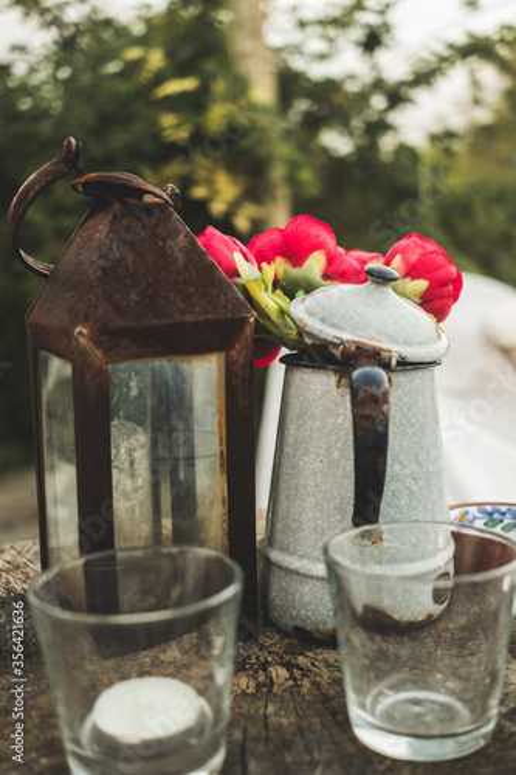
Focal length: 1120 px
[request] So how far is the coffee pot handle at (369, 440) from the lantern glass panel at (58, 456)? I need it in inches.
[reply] Roughly 7.9 in
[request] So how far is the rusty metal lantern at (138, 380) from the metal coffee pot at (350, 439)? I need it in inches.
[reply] Roughly 5.1 in
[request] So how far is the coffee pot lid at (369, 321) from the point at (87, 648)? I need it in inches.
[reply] Roughly 9.4 in
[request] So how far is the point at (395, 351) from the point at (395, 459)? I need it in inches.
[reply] Roughly 2.7 in
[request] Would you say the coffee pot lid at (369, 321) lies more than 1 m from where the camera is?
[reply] Nope
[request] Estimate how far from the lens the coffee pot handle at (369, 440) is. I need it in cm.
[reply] Roughly 58.2 cm
